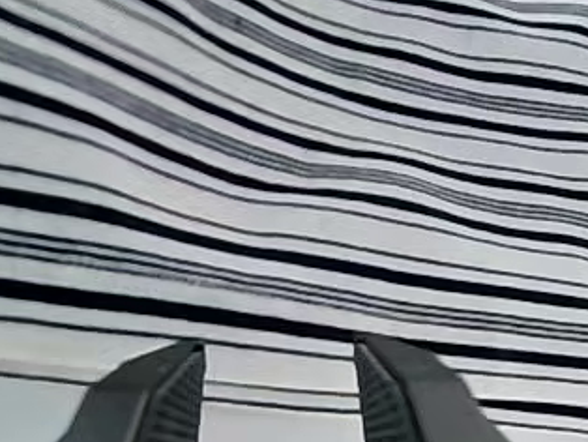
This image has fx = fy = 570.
<question>How far back from the lens is the spot at pixel (x=36, y=8)? Use centimetres. Return JSON.</question>
<answer>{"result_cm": 14}</answer>
<question>How far back from the lens is the spot at pixel (x=536, y=19)? Use centimetres. Return JSON.</question>
<answer>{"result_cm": 24}</answer>
<question>How far back from the lens is the spot at pixel (x=231, y=274)? Use centimetres. Return JSON.</question>
<answer>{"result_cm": 15}</answer>
<question>How far back from the lens is the spot at pixel (x=103, y=2)? Use centimetres. Return JSON.</question>
<answer>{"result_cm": 15}</answer>
<question>How far back from the lens is the spot at pixel (x=418, y=218)? Use centimetres. Return JSON.</question>
<answer>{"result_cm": 18}</answer>
<question>How far back from the lens is the spot at pixel (x=251, y=390)? Use centimetres. Return JSON.</question>
<answer>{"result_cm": 14}</answer>
<question>Estimate the distance from the camera to the spot at pixel (x=62, y=190). Use centimetres. Return JSON.</question>
<answer>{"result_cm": 13}</answer>
<question>What distance separates the spot at pixel (x=418, y=218) from the spot at pixel (x=62, y=190)? Use centimetres. Return JSON.</question>
<answer>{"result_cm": 10}</answer>
